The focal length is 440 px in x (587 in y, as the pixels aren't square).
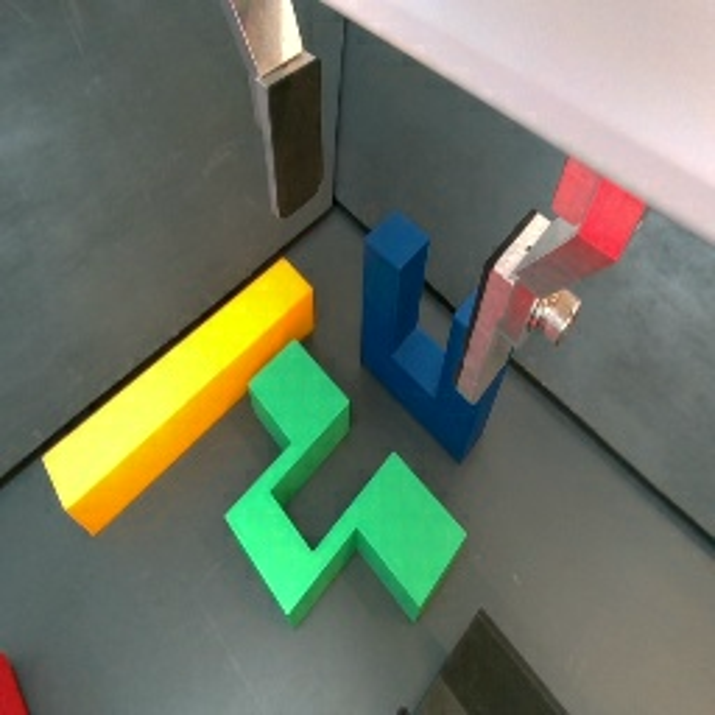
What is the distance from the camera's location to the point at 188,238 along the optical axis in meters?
0.366

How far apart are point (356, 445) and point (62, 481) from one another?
0.632 feet

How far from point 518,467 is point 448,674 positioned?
0.123 m

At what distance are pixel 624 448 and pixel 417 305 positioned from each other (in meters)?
0.166

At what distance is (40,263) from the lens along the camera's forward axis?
0.311 m

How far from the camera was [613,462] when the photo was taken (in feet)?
1.046

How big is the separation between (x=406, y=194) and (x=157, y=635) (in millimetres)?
325

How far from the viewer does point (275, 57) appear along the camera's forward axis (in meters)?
0.114

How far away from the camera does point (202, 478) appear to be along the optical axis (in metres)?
0.313

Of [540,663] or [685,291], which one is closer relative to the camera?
[540,663]

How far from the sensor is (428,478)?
1.028 ft

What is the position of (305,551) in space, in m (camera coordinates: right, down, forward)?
(-0.026, 0.085, 0.260)

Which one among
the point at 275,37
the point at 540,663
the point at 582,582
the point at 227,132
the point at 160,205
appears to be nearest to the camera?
the point at 275,37

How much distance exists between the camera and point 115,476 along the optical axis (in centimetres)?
28.2

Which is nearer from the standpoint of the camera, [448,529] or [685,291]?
[448,529]

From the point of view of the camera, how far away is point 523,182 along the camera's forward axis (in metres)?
0.348

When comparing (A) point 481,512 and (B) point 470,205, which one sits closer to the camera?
(A) point 481,512

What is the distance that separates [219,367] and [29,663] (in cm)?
17.3

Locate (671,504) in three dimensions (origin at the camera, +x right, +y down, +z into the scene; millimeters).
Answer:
(227, 76, 304)

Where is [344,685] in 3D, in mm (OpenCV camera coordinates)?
(-2, 142, 254)

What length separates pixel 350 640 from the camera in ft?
0.868

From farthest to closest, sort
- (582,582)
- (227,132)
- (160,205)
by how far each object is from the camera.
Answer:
(227,132) > (160,205) > (582,582)

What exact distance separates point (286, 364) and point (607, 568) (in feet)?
0.790
